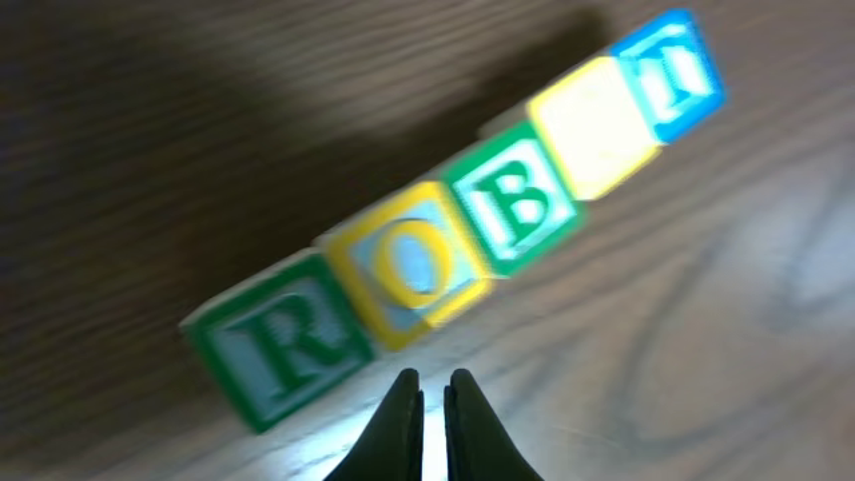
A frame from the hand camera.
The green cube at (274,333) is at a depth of 8.8 cm.
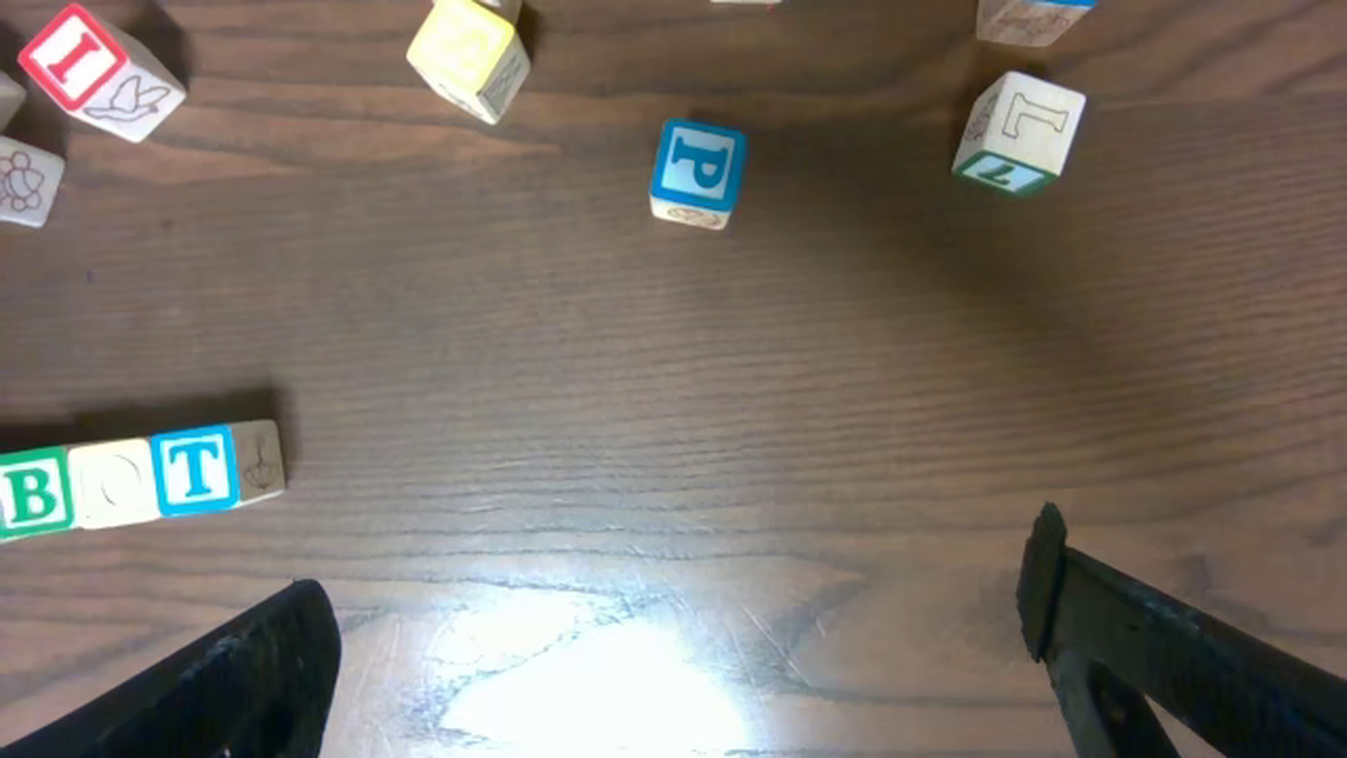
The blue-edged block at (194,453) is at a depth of 24.3 cm.
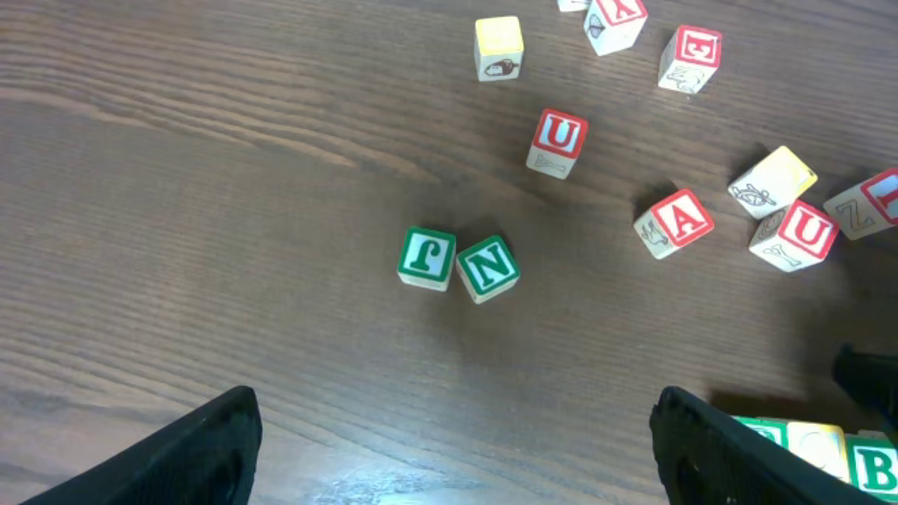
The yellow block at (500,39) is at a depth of 31.1 cm.
